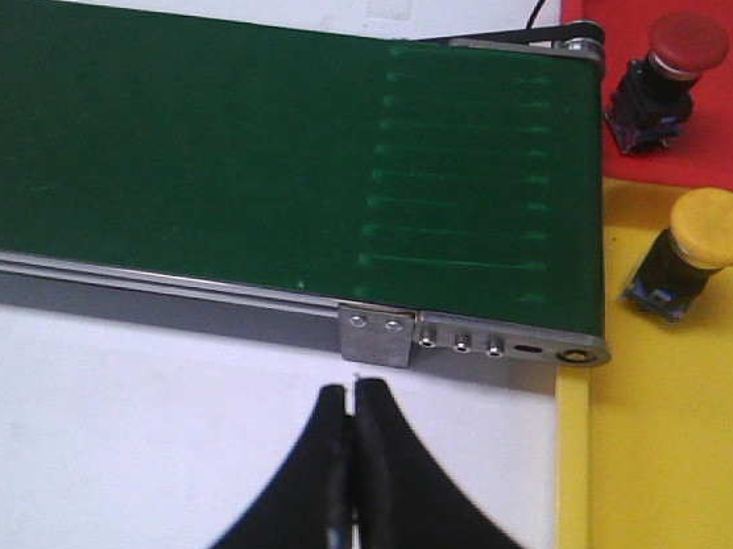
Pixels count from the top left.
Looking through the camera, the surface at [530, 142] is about 31 cm away.
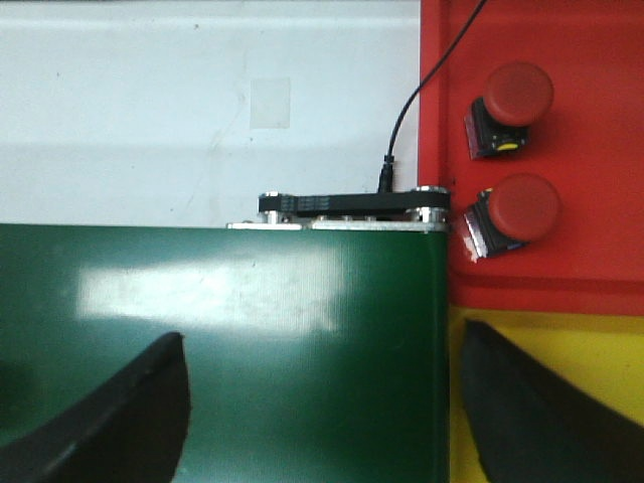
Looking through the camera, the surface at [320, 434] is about 27 cm away.
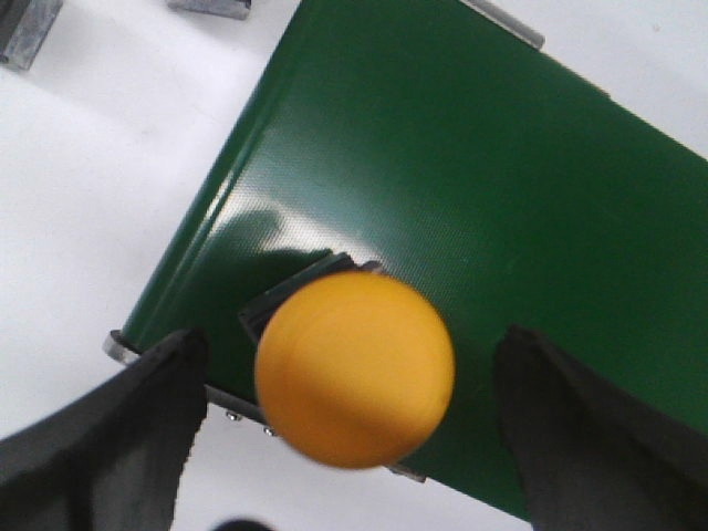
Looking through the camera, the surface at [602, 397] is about 9 cm away.
